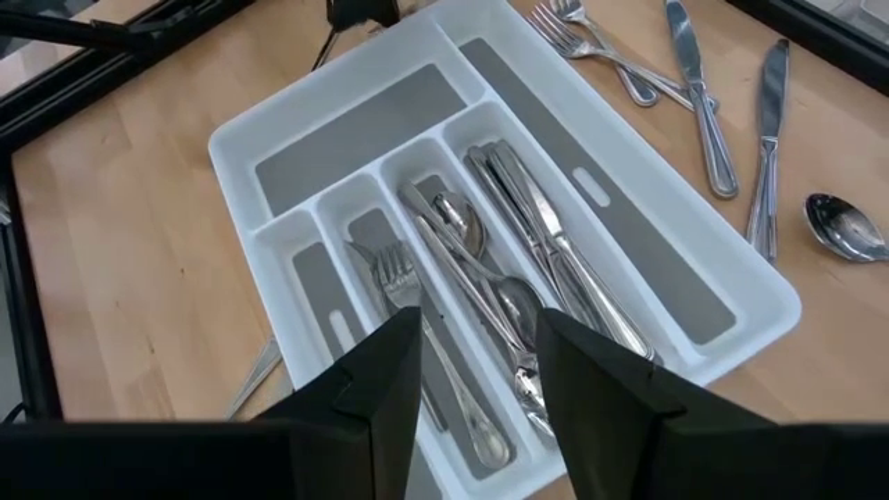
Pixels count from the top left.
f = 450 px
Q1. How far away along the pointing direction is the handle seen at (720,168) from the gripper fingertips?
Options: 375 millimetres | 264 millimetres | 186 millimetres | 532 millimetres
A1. 264 millimetres

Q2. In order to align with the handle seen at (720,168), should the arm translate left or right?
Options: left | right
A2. right

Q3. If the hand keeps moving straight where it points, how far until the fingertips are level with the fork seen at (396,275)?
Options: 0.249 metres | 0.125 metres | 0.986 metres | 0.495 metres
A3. 0.249 metres

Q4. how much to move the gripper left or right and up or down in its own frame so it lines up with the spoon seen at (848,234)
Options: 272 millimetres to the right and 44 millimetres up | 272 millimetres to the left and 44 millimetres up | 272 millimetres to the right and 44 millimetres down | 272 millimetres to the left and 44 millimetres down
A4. 272 millimetres to the right and 44 millimetres down

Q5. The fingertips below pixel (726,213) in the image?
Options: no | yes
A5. yes

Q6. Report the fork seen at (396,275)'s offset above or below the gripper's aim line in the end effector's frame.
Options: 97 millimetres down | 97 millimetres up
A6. 97 millimetres down

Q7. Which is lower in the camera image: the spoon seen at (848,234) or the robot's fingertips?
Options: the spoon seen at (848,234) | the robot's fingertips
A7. the robot's fingertips

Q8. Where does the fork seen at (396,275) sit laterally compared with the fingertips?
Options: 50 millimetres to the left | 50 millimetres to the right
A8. 50 millimetres to the left

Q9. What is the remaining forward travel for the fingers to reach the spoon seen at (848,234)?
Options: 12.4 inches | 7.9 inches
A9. 7.9 inches

